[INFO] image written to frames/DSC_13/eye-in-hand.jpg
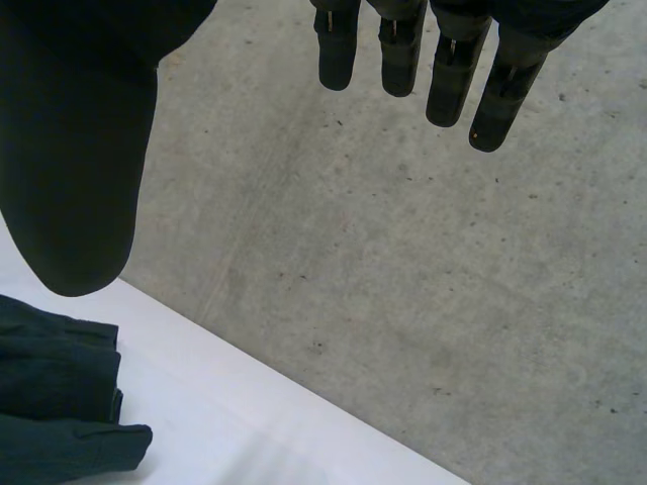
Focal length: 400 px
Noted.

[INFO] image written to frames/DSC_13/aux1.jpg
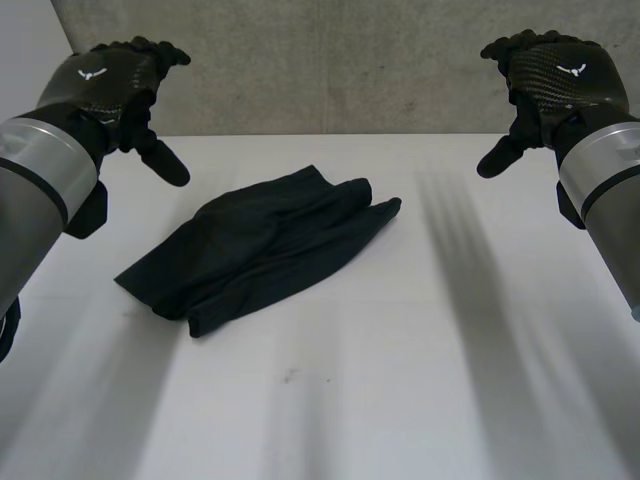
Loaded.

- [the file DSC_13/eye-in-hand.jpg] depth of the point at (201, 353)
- About 62.9 centimetres
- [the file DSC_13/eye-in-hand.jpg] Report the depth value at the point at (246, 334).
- About 70.2 centimetres
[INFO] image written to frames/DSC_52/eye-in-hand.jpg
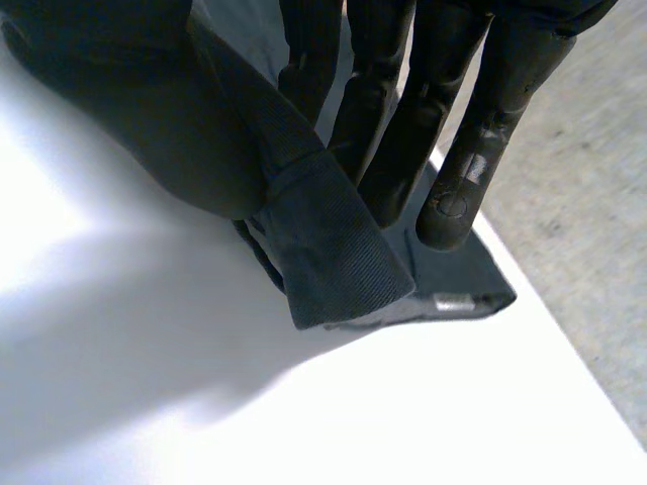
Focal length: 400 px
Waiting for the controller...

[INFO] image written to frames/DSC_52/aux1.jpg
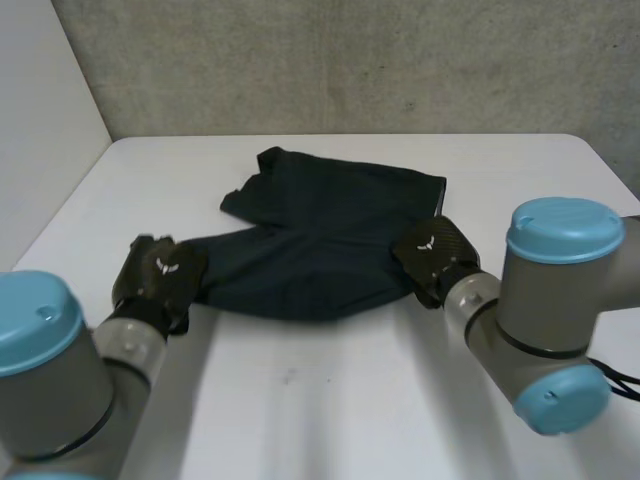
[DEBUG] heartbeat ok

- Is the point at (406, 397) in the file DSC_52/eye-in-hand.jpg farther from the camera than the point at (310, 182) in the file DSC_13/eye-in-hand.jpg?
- No
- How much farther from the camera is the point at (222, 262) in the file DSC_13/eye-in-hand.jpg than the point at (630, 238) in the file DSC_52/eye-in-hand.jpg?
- 17.9 centimetres
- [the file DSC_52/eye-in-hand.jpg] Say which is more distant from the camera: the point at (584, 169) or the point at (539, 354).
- The point at (584, 169)
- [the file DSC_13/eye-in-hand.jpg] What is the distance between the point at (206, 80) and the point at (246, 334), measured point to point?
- About 45.6 centimetres
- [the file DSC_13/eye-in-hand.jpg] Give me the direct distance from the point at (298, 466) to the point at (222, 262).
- About 35.9 centimetres
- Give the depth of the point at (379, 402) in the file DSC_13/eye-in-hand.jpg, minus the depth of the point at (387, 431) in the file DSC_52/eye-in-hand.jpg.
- 43.9 centimetres
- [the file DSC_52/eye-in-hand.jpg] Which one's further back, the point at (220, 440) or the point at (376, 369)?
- The point at (376, 369)
